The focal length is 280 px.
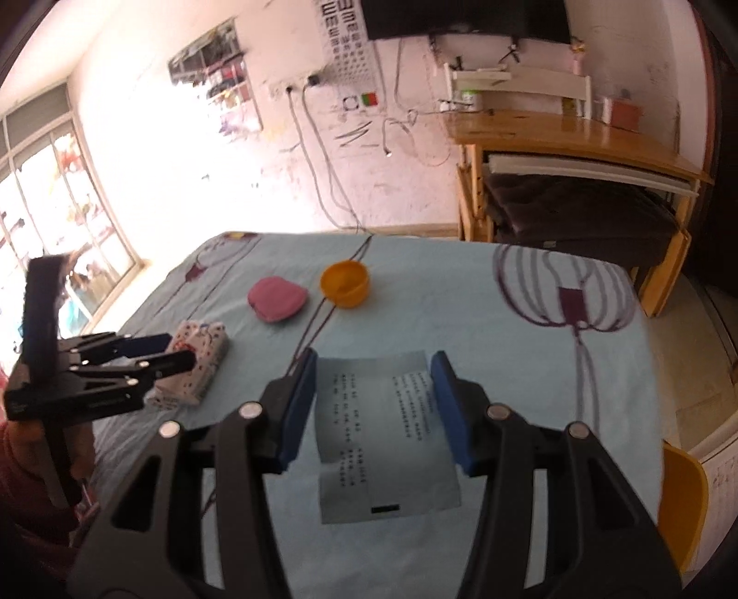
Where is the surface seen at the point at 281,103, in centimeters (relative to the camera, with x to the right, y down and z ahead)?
(-49.5, -100.0, 121.4)

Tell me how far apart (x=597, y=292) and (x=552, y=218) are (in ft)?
2.332

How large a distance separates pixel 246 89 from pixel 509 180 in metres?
1.438

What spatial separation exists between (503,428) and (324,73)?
1524 millimetres

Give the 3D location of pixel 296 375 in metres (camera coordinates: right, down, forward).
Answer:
(-0.028, 0.030, 0.096)

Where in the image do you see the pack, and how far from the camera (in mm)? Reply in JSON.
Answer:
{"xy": [205, 355], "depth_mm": 198}

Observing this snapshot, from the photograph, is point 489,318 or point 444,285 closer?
point 489,318

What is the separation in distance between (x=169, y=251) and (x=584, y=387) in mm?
2904

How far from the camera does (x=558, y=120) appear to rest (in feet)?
2.752

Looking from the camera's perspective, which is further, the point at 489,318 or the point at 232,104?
the point at 232,104

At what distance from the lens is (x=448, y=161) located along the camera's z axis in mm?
1271

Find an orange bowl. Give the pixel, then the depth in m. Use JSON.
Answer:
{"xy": [345, 284], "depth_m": 0.243}

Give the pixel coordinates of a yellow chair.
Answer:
(682, 502)

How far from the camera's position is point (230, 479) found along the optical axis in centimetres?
4.8

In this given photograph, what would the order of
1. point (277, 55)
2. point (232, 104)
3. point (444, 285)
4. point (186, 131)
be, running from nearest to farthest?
point (444, 285) < point (277, 55) < point (232, 104) < point (186, 131)

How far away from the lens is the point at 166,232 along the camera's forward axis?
2.016m

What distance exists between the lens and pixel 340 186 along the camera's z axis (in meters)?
1.497

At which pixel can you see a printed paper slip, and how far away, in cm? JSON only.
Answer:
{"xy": [382, 442], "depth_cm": 9.1}

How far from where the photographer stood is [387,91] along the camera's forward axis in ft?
3.662

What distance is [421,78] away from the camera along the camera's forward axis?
3.372ft

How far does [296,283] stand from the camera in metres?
0.271
